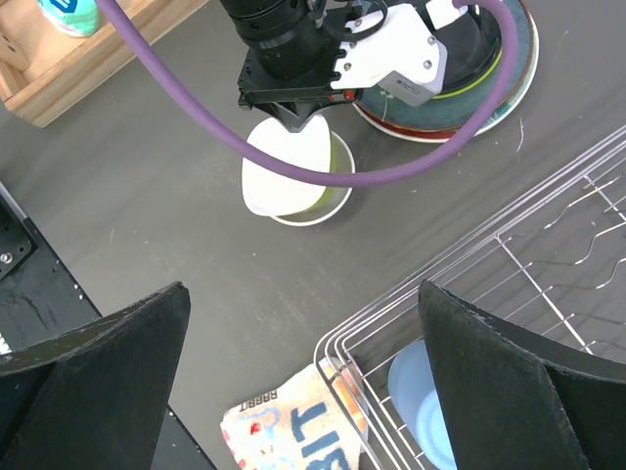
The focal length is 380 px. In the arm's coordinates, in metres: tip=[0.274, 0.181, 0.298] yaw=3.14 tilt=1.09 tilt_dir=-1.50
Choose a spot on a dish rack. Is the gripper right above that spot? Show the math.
Dish rack: pixel (542, 266)
Where the gripper would land: (342, 309)
Offset right in the picture ≈ 0.209 m
Offset up in the picture ≈ 0.043 m
Picture right, in the arm's axes = (cos(yaw), sin(yaw)) = (cos(3.14), sin(3.14)) = (-1.000, 0.002)
Picture up, in the arm's axes = (-sin(yaw), cos(yaw)) = (-0.002, -1.000)
Move = offset right × picture right + offset up × picture up = 0.209 × (-1.000, 0.002) + 0.043 × (-0.002, -1.000) = (-0.209, -0.043) m
Goal = tip + move = (0.274, 0.181) + (-0.209, -0.043) = (0.065, 0.138) m
Distance to move = √((-0.209)² + (-0.043)²) = 0.213 m
Lined up (within 0.02 m)? 0.213 ≥ 0.02, so no
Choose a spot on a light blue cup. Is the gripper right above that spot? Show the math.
Light blue cup: pixel (412, 384)
Where the gripper would land: (342, 309)
Offset right in the picture ≈ 0.059 m
Offset up in the picture ≈ -0.060 m
Picture right, in the arm's axes = (cos(yaw), sin(yaw)) = (cos(3.14), sin(3.14)) = (-1.000, 0.002)
Picture up, in the arm's axes = (-sin(yaw), cos(yaw)) = (-0.002, -1.000)
Move = offset right × picture right + offset up × picture up = 0.059 × (-1.000, 0.002) + (-0.060) × (-0.002, -1.000) = (-0.059, 0.060) m
Goal = tip + move = (0.274, 0.181) + (-0.059, 0.060) = (0.215, 0.241) m
Distance to move = √((-0.059)² + 0.060²) = 0.084 m
Lined up (within 0.02 m)? 0.084 ≥ 0.02, so no
